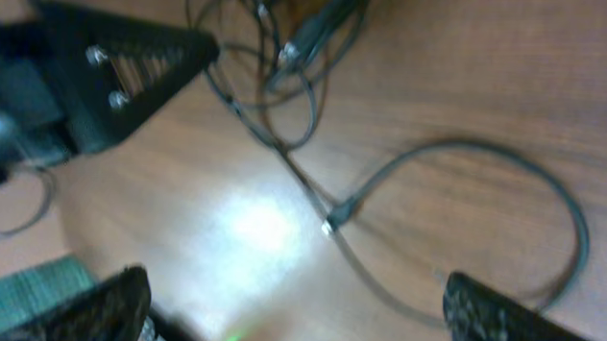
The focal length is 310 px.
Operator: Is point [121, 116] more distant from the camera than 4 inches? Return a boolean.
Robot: True
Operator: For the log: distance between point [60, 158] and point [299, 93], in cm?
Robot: Around 15.0 centimeters.
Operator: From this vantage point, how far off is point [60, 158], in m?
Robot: 0.140 meters from the camera.
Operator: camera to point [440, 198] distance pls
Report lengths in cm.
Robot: Somewhere near 18.6 centimeters.
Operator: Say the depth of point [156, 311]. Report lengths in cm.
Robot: Roughly 45.9 centimeters from the viewpoint.
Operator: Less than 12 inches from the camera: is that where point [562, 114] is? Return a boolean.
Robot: True
